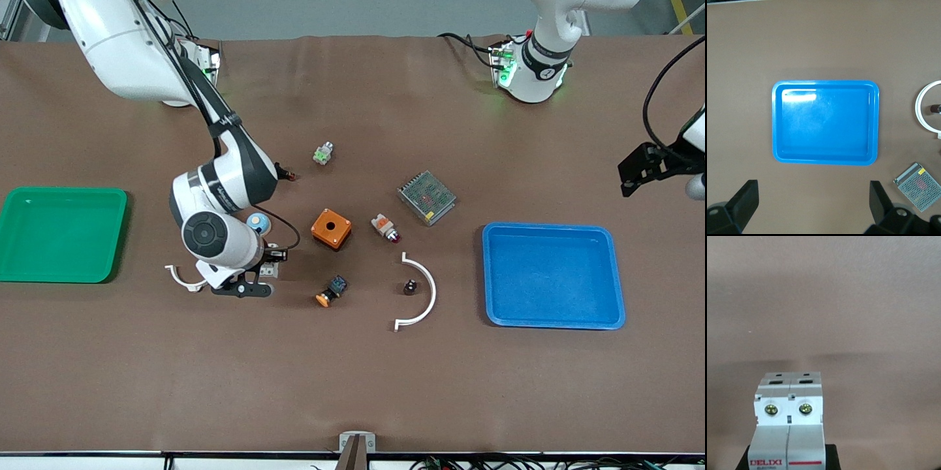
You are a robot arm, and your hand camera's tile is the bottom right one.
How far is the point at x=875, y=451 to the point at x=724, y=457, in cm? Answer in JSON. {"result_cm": 14.5}
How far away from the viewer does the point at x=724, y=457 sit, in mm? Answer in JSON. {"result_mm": 258}
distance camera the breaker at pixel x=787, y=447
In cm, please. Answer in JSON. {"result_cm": 12.9}
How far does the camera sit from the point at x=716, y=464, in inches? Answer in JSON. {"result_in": 10.3}
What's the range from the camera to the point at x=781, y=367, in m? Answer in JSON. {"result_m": 0.232}
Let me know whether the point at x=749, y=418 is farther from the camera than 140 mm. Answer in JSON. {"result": true}
